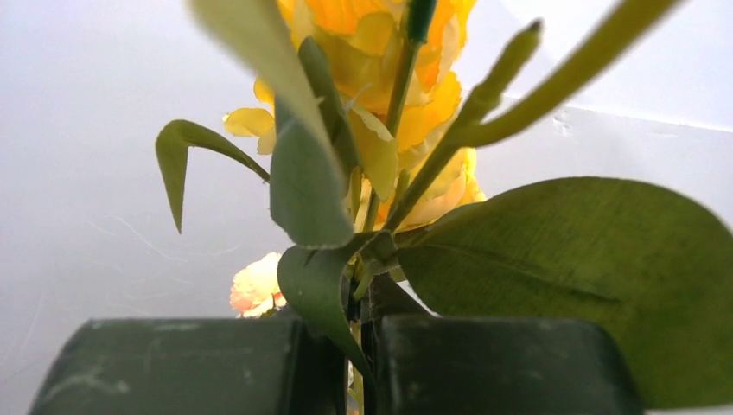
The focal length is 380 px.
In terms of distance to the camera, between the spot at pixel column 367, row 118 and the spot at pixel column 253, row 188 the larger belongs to the spot at pixel column 253, row 188.
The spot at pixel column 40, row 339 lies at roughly 18.3 inches from the camera.
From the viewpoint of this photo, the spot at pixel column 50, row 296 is 18.0 inches away.
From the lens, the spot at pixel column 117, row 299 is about 20.4 inches away.
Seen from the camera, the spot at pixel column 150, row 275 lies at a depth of 21.4 inches.
